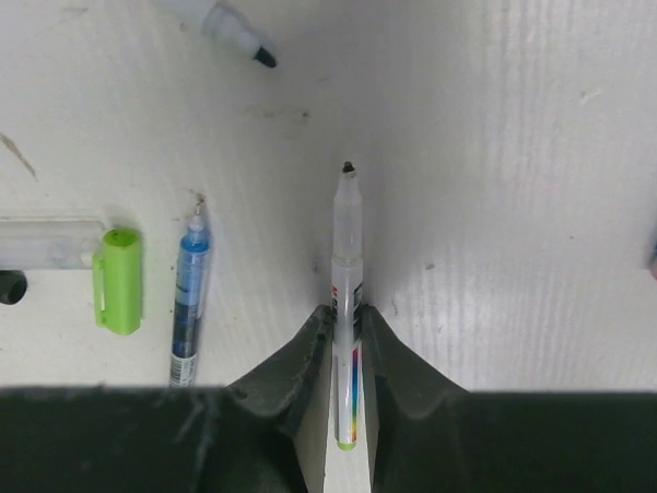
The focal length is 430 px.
Query: Once the photo is flipped top to bottom, which side of the frame holds the blue pen near 192,259, left or right? Format: JSON
Result: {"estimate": "left"}
Query: Nudging the black cap near 13,281 sideways with fingers on its right side in the camera's view: away from the gripper or toward the gripper? Format: JSON
Result: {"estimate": "away from the gripper"}
Query: Right or left: which direction should I push the black cap near 13,281 to close its gap with the photo's centre line? Format: JSON
Result: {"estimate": "right"}
Query: Starting at the white pen near 345,265 in the picture, which horizontal direction leads away from the light green pen cap near 117,265, left or right? Format: JSON
Result: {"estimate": "right"}
Query: Which way in the image would the light green pen cap near 117,265 need to slide to cover the white pen near 345,265, right or left? Format: JSON
Result: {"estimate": "right"}
Query: To open up the sideways distance to the blue pen near 192,259, should the arm shift left or right as seen by the wrist camera? Format: JSON
Result: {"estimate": "right"}
